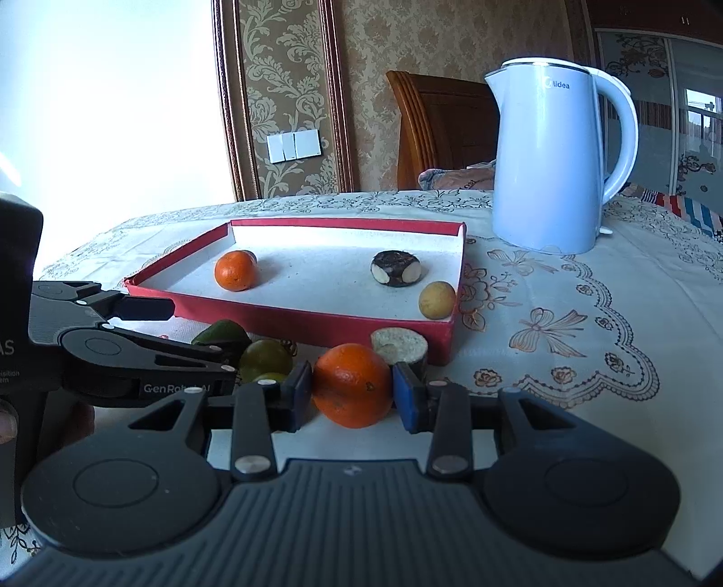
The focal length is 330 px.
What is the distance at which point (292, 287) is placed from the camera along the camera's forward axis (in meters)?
0.324

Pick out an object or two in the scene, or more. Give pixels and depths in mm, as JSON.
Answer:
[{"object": "greenish fruit", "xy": [265, 360], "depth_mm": 194}, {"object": "red tray", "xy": [316, 318], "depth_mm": 221}]

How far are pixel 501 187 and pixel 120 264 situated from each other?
578 millimetres

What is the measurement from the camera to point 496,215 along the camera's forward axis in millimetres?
401

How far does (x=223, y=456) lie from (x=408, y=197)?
0.541 metres

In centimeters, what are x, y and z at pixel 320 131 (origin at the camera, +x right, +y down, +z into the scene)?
(-10.0, -51.2, 103.2)

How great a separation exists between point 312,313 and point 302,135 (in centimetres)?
93.7

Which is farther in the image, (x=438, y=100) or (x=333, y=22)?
(x=438, y=100)

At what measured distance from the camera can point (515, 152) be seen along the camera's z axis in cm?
34.2

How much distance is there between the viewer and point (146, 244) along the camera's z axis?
53.7 centimetres

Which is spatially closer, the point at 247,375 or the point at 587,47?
the point at 247,375

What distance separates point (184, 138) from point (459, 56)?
1261 mm

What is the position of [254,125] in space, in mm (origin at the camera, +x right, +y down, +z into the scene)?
(-293, -487, 914)

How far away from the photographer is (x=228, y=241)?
447 mm

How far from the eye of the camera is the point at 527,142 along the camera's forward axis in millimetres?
323

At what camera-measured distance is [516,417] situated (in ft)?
0.228

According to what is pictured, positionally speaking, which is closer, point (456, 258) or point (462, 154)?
point (456, 258)

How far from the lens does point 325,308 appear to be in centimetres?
28.5
